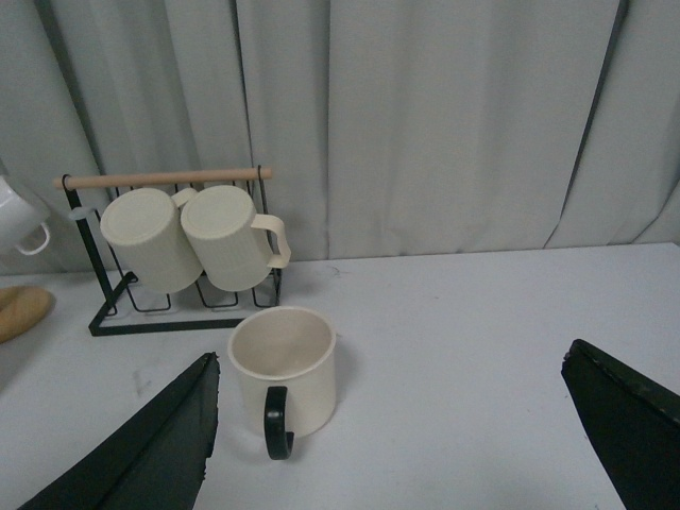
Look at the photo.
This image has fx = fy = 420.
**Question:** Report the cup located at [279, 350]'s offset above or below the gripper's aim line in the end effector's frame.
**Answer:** down 9.0in

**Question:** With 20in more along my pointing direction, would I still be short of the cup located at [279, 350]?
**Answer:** no

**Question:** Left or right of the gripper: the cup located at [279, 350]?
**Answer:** left

